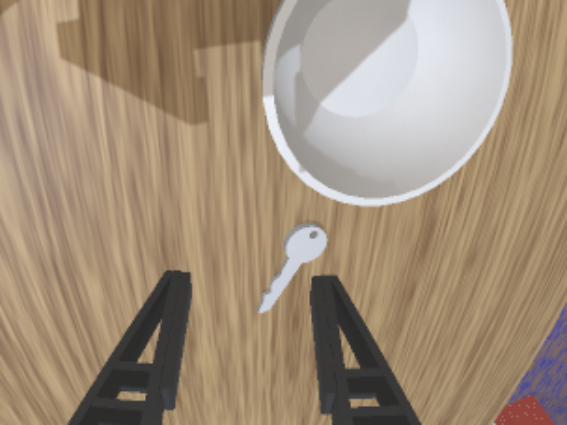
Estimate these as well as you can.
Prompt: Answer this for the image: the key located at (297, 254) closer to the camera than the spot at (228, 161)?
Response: No

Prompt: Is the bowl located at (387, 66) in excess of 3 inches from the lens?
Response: Yes

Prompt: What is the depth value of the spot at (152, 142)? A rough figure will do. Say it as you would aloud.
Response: Six inches

